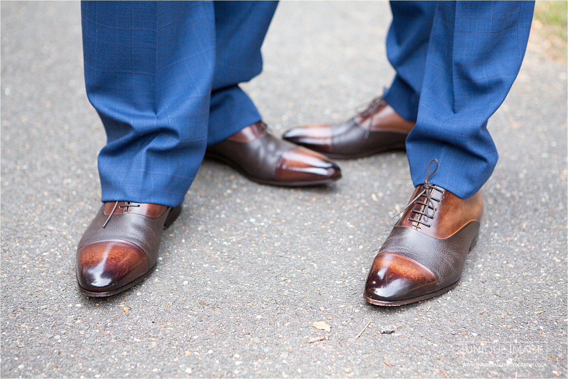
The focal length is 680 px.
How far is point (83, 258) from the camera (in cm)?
87.5
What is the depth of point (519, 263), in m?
0.966
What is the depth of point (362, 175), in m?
1.182
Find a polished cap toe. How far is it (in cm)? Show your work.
Location: (109, 265)
Endpoints: (76, 270), (147, 258)
Apparent span = √((147 - 76)² + (270 - 258)²) = 72 px
Actual span ≈ 9.2 cm
Distance = focal length × actual span / apparent span = 680 × 9.2 / 72 = 86.9 cm
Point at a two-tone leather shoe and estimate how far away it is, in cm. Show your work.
Location: (425, 247)
Endpoints: (379, 304), (477, 193)
Apparent span = √((477 - 379)² + (304 - 193)²) = 148 px
Actual span ≈ 19.8 cm
Distance = focal length × actual span / apparent span = 680 × 19.8 / 148 = 91.0 cm
